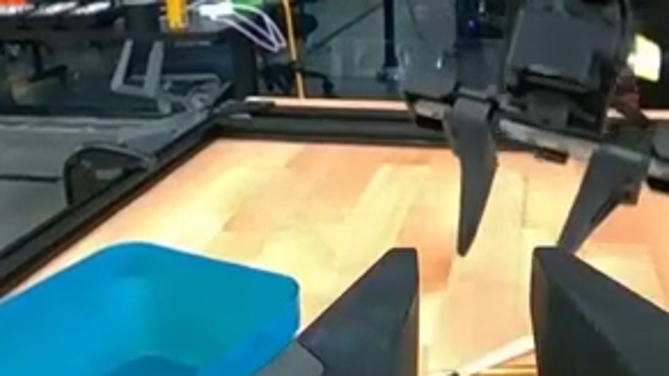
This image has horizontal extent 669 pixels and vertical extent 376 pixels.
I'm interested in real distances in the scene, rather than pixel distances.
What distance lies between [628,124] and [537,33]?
0.339ft

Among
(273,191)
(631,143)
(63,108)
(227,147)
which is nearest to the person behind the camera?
(631,143)

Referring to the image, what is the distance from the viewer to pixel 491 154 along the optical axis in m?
0.43

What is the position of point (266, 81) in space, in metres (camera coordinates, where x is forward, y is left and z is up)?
(2.460, 0.216, 0.353)

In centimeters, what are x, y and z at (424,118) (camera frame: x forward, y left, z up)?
(47.1, -5.9, 4.5)

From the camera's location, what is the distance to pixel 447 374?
401 mm

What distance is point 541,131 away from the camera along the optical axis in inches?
16.52

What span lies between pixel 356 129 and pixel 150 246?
0.40 meters

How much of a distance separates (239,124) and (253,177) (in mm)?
141

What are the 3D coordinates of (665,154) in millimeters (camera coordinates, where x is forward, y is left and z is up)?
(381, -177, 18)

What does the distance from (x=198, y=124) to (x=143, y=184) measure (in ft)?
0.47

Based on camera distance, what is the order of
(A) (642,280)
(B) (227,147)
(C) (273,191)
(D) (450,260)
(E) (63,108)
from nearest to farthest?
(A) (642,280) → (D) (450,260) → (C) (273,191) → (B) (227,147) → (E) (63,108)

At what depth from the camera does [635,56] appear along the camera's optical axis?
400 mm

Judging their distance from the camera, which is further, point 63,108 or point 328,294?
point 63,108

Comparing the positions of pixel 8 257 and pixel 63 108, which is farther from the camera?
pixel 63 108

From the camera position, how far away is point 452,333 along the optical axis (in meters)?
0.44

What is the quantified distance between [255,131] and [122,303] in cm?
41.6

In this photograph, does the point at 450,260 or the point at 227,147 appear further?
the point at 227,147

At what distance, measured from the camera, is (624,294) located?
86 mm

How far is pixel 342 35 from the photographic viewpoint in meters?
3.56

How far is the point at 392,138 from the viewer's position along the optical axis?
2.562 ft

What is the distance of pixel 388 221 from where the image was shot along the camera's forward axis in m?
0.60

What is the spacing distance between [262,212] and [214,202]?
0.170 ft
